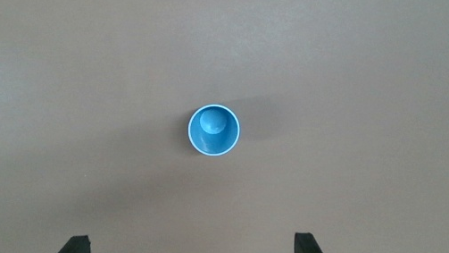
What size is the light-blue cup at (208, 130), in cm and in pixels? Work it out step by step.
True size ≈ 8.9 cm
Endpoints: (188, 130), (239, 130)
Size in the image = 239 − 188 = 51 px
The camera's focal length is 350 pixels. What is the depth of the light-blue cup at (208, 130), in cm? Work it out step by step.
Distance from the camera = focal length × true size ÷ size in the image = 350 × 8.9 ÷ 51 = 61.1 cm
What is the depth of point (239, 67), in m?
0.62
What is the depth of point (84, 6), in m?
0.60
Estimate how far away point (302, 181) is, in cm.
63.8
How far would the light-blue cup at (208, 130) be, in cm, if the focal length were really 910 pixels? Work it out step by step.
Distance from the camera = focal length × true size ÷ size in the image = 910 × 8.9 ÷ 51 = 158.8 cm
